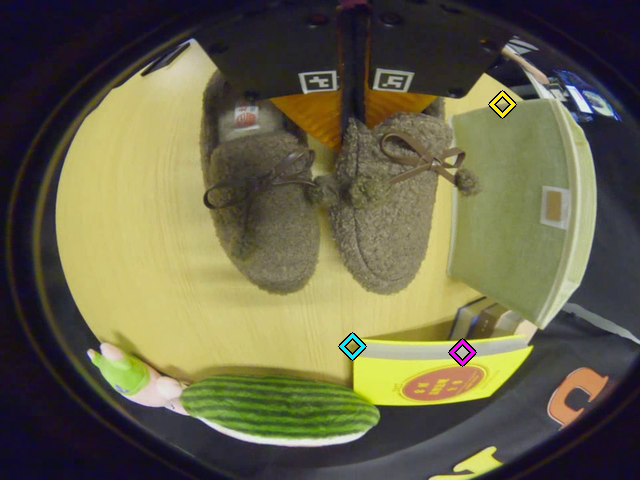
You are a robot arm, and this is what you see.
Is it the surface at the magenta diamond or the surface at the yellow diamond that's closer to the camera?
the surface at the yellow diamond
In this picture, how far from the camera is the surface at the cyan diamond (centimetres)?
around 28.4 centimetres
